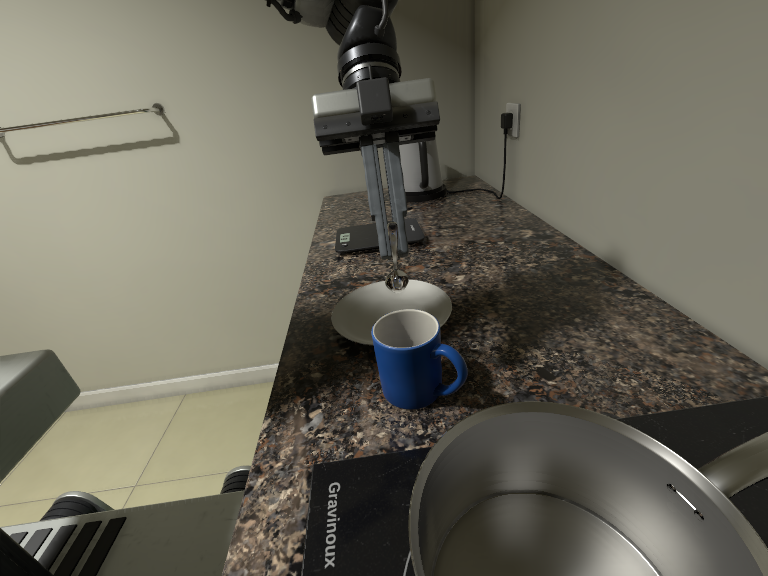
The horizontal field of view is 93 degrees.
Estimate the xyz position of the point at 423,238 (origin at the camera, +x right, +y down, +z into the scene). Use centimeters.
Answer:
(9.4, -11.8, 86.7)

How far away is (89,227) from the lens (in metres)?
1.42

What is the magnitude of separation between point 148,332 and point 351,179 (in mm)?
1163

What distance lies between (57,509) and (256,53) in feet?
4.33

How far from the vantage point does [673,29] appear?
48.4 cm

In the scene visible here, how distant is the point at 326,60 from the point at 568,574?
4.599ft

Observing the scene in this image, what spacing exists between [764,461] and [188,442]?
1802mm

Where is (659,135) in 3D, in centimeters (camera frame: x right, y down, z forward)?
(40.2, -22.3, 53.1)

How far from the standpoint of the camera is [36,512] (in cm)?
135.6

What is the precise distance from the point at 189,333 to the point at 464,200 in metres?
1.36

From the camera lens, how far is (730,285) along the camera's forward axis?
1.497 ft

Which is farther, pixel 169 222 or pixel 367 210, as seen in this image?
pixel 169 222

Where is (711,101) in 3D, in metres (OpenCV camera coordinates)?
(0.402, -0.229, 0.447)

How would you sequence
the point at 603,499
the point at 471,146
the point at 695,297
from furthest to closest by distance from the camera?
the point at 471,146 → the point at 695,297 → the point at 603,499

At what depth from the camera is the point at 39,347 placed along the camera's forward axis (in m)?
1.65

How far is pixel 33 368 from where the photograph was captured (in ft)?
1.43

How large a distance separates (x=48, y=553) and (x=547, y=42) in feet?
4.34

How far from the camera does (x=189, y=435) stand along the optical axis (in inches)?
62.72

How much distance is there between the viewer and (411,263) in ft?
2.60

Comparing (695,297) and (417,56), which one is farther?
(417,56)

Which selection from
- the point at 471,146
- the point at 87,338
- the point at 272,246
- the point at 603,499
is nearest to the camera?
the point at 603,499

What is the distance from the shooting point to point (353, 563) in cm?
29.6

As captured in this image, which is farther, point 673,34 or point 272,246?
point 272,246
